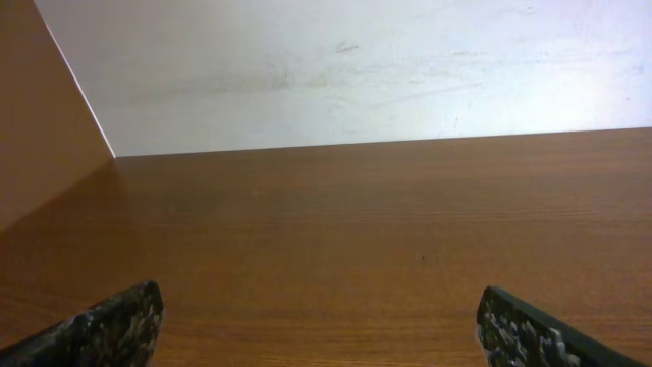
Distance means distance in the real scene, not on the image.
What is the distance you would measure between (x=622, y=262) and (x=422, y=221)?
0.191 metres

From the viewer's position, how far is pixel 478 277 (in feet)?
1.033

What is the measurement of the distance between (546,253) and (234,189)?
419mm

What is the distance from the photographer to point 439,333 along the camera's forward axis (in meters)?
0.269

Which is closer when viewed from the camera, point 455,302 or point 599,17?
point 455,302

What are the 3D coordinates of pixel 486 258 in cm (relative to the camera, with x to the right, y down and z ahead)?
(16.2, 7.5, 33.5)

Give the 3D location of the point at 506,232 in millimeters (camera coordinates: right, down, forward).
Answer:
(200, 54, 364)

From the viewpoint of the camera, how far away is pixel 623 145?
50.6 centimetres

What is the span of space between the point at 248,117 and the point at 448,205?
0.401 m

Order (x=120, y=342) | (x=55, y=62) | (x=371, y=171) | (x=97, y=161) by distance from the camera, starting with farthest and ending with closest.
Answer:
1. (x=97, y=161)
2. (x=55, y=62)
3. (x=371, y=171)
4. (x=120, y=342)

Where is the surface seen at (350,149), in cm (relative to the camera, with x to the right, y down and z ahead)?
(4.4, -6.4, 60.6)

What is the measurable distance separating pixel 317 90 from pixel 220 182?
233 mm

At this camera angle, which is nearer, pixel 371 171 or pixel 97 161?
pixel 371 171

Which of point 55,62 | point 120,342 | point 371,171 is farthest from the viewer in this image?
point 55,62

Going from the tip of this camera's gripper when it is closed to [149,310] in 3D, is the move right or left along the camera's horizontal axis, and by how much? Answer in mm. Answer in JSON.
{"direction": "left", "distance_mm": 47}

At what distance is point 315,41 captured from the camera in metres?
0.547

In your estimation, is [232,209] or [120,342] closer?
[120,342]

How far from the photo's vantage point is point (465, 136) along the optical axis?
1.965 feet

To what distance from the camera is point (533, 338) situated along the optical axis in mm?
72

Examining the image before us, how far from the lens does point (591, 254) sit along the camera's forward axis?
1.059 feet

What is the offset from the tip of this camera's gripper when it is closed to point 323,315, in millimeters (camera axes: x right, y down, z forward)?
(-2, 85, 202)

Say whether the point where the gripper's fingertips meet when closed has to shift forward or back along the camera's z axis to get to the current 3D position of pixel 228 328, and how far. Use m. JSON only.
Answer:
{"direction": "forward", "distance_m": 0.202}

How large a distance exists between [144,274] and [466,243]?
0.360m

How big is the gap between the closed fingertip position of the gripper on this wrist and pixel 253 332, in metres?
0.226

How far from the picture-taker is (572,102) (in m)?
0.547

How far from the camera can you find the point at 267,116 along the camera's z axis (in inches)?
24.60

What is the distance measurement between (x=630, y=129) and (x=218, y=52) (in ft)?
2.334
